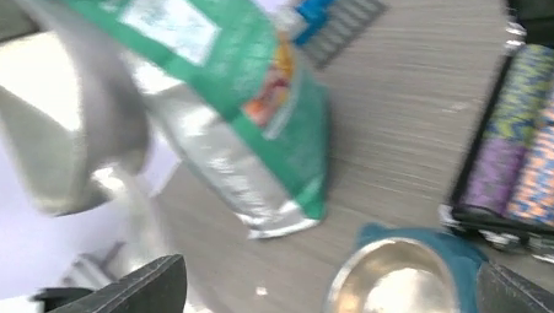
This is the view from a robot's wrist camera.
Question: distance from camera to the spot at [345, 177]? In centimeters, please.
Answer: Looks like 60.4cm.

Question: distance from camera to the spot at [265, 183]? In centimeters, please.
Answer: Looks like 55.4cm.

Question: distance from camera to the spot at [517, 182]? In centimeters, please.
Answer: Looks like 41.6cm.

